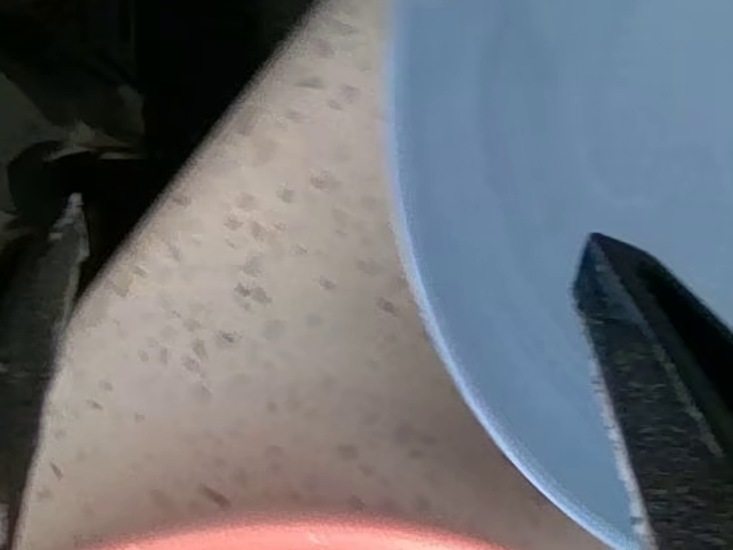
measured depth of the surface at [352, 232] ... 0.159 meters
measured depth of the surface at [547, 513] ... 0.183 meters
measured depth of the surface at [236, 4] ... 0.146 meters
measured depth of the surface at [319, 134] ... 0.154 meters
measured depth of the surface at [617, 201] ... 0.168 meters
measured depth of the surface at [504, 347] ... 0.158 meters
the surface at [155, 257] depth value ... 0.151 meters
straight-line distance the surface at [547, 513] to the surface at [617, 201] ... 0.064 meters
